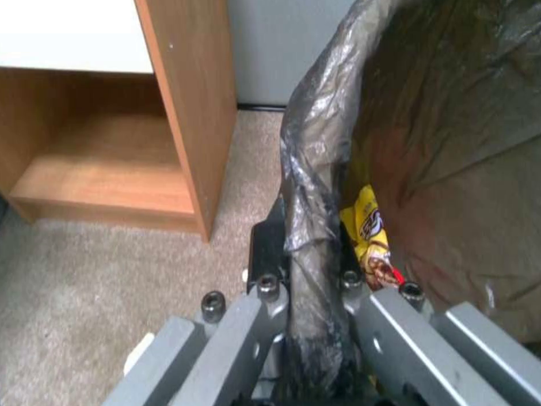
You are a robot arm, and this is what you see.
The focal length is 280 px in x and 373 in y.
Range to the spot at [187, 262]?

557 mm

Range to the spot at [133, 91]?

719 mm

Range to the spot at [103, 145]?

622 mm

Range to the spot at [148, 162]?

597 mm

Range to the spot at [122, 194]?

552 mm

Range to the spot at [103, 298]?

525 mm

